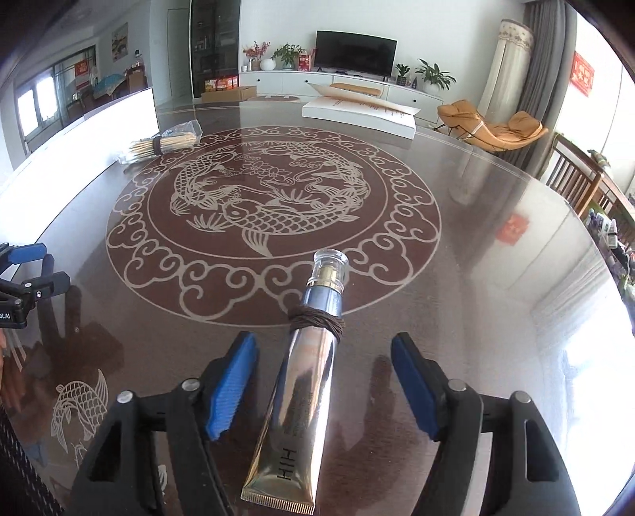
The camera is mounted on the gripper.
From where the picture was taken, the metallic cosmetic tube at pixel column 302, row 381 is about 99 millimetres away.
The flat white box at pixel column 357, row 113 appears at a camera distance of 360 millimetres.
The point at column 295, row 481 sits 77 millimetres from the camera.
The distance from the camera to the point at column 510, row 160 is 1684 millimetres.
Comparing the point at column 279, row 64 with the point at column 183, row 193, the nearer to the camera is the point at column 183, row 193.
